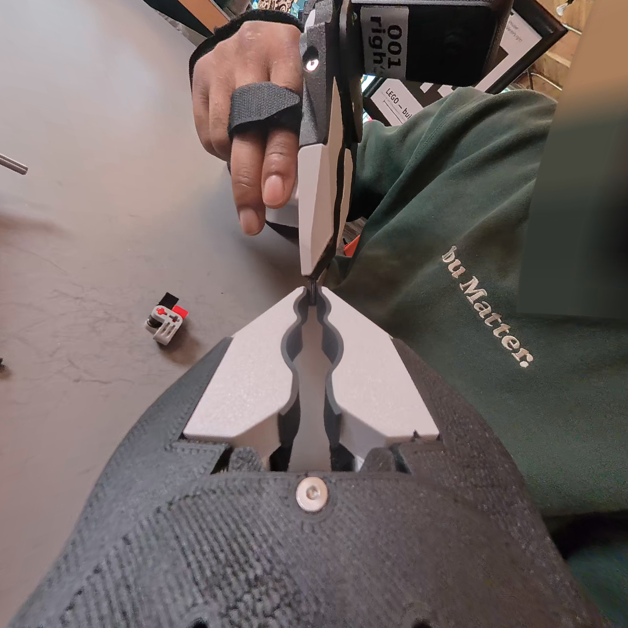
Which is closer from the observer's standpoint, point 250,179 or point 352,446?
point 352,446

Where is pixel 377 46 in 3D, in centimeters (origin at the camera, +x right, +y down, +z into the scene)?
(4.1, -17.3, 17.0)

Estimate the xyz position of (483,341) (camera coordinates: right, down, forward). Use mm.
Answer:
(148, 24, 229)

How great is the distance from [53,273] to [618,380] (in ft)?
1.163

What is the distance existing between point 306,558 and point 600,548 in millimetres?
296

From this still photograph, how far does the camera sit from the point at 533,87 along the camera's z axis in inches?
162.32

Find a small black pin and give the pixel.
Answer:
[311, 291]

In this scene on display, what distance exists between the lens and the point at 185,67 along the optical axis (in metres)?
0.385

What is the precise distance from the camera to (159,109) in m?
0.278

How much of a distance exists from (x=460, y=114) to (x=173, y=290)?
0.360 metres

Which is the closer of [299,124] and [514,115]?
[299,124]

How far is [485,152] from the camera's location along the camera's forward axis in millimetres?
284

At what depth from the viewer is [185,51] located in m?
0.416

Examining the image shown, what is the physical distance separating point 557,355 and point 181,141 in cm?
39.6

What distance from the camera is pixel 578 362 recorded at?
198 mm

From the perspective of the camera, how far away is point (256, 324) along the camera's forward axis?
103 millimetres

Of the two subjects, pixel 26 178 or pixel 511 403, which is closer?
pixel 26 178

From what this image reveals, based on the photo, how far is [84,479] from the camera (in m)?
0.103
